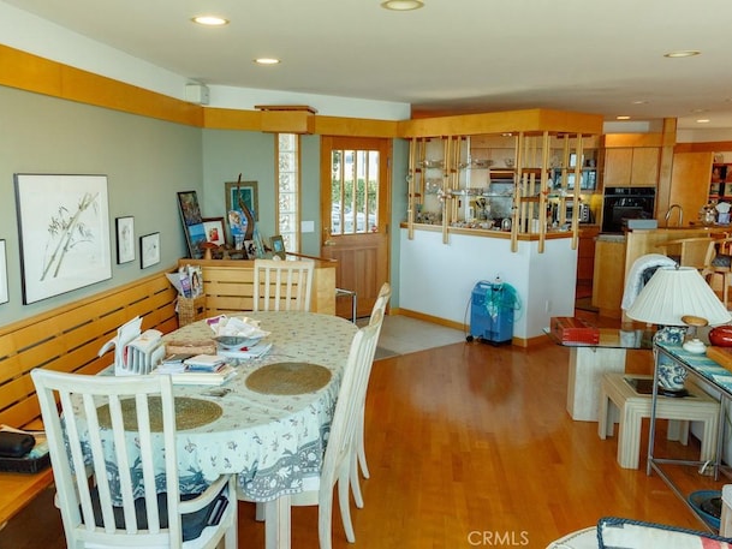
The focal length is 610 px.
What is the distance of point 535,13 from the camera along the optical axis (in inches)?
113

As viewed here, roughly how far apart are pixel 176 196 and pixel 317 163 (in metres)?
1.82

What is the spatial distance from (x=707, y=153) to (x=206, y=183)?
8351mm

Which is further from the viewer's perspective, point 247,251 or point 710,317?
point 247,251

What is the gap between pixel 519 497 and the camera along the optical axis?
317cm

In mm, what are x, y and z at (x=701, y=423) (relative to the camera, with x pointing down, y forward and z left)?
(929, 3799, -2090)

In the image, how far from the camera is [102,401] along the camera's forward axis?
7.33 feet

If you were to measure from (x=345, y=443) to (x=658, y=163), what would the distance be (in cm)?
782

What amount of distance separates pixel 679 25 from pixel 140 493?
327 cm

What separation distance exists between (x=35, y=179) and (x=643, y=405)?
3.43m

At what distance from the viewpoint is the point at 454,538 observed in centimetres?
280

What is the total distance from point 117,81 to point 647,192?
751 centimetres

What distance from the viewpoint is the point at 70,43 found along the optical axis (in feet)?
11.1

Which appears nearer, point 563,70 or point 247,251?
point 563,70

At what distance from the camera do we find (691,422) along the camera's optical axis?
392cm

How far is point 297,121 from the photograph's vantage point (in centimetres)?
577

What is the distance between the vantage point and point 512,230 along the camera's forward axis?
5.92m

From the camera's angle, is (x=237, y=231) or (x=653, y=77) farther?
(x=237, y=231)

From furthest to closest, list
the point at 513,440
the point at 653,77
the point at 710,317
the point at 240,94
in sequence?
the point at 240,94
the point at 653,77
the point at 513,440
the point at 710,317

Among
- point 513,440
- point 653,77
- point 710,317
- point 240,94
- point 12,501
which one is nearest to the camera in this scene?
point 12,501

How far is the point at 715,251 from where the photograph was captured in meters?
7.09

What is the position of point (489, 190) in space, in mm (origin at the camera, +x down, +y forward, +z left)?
(-883, 6396, -1299)

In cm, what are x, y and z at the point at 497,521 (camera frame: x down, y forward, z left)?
(119, 294, -63)
